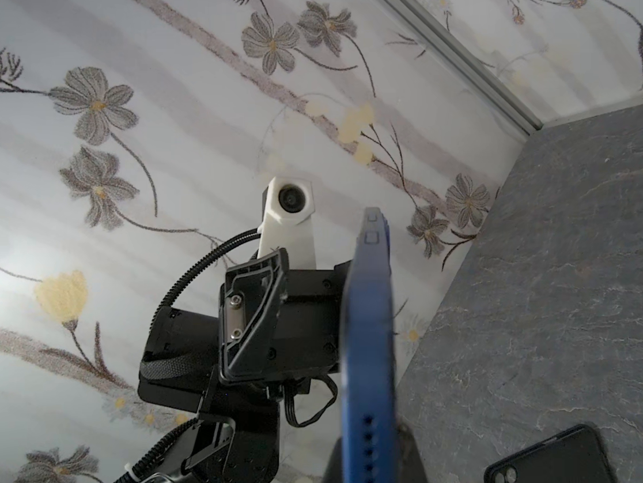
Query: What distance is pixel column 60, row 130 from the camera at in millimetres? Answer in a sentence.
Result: The camera is separated from pixel column 60, row 130 by 660mm.
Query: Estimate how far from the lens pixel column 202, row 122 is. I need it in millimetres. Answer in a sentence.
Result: Seen from the camera, pixel column 202, row 122 lies at a depth of 695mm.
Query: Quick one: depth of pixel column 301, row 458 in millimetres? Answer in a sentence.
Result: Pixel column 301, row 458 sits 775mm from the camera.
